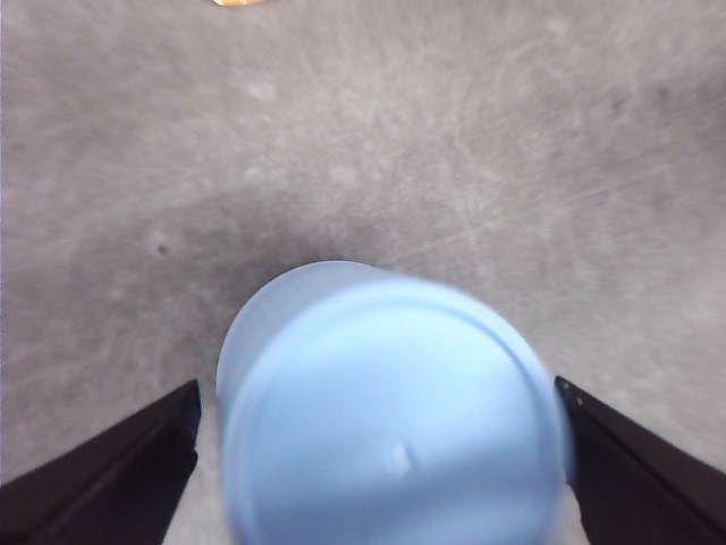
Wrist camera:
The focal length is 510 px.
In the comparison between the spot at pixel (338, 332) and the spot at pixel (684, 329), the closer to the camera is the spot at pixel (338, 332).
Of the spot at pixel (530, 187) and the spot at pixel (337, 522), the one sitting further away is the spot at pixel (530, 187).
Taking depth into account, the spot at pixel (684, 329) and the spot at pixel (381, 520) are 18.5 centimetres apart.
